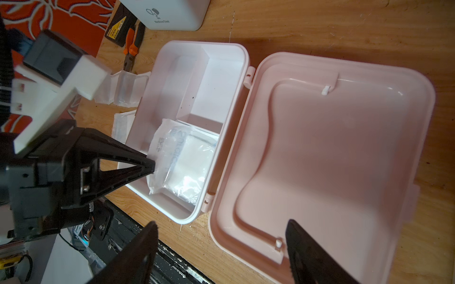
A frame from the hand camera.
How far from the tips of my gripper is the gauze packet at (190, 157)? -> About 143 mm
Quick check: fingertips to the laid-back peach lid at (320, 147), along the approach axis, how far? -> About 90 mm
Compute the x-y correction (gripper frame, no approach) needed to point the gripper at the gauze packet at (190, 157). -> 48 mm to the left / 35 mm down
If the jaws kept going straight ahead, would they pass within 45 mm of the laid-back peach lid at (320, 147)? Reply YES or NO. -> NO
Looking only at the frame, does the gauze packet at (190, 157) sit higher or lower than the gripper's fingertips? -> Higher
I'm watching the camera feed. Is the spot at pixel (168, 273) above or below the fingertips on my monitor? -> Below
